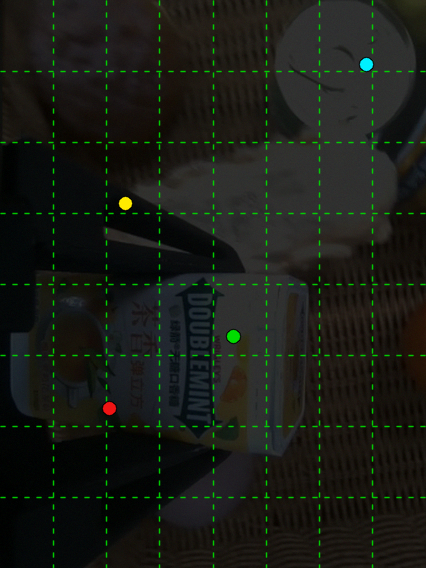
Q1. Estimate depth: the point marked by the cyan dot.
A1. Depth: 7.9 in.

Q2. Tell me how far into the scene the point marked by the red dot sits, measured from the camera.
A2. Close to 4.4 in.

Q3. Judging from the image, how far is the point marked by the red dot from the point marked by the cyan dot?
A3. I get 7.7 in.

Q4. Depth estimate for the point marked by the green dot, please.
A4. That's 3.9 in.

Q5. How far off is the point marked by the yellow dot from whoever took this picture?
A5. That's 3.7 in.

